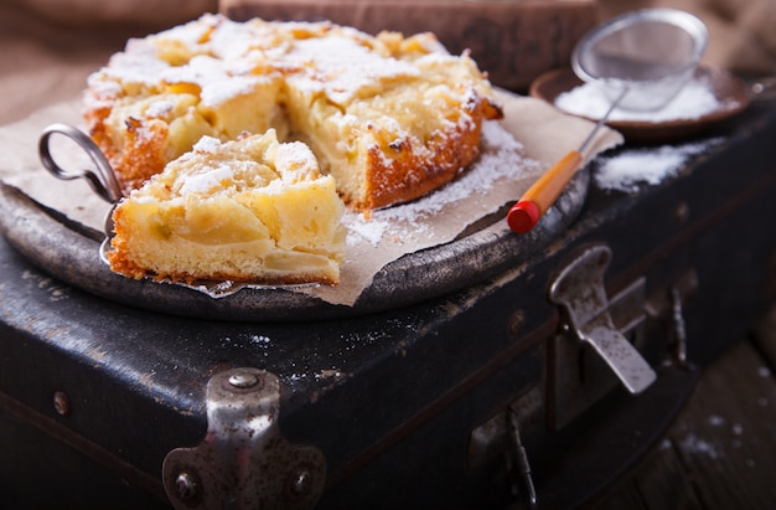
- bigger in real life the metal hardware seen at x=598, y=317 or the slice of cake seen at x=234, y=216: The slice of cake.
- measured distance the slice of cake seen at x=234, y=216 to the sieve seen at x=624, y=81: 28 centimetres.
- the apple cake seen at x=296, y=97 measured length: 20 centimetres.
- the sieve width (real): 6 centimetres.
